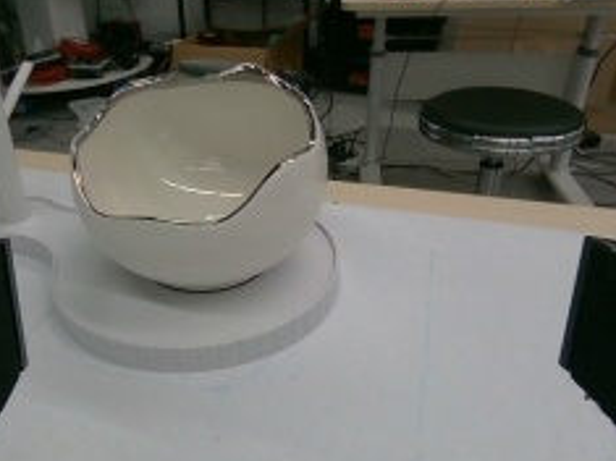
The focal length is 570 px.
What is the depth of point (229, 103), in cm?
31.7
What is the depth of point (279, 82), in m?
0.30
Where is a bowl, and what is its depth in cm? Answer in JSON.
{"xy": [200, 179], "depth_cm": 33.6}
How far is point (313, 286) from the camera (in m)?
0.30
